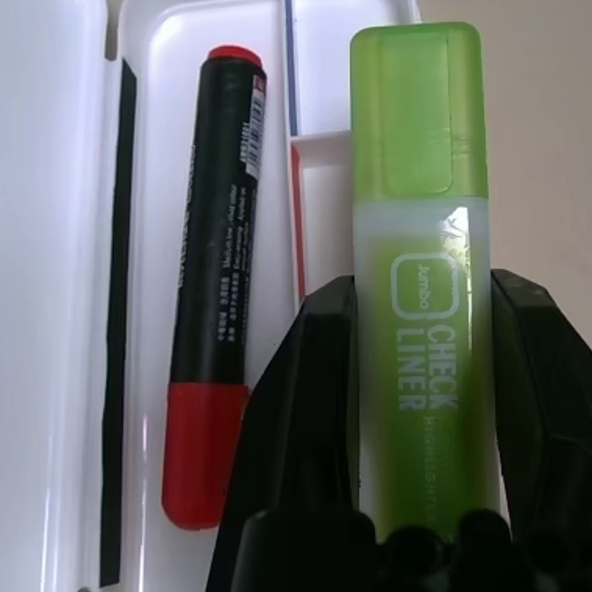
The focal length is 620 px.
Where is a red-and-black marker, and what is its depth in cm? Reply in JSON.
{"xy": [206, 402], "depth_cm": 14.3}
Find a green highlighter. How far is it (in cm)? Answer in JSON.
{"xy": [417, 113], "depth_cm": 11.2}
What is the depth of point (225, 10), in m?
0.190
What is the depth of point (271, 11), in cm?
18.9
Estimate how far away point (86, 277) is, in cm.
15.7
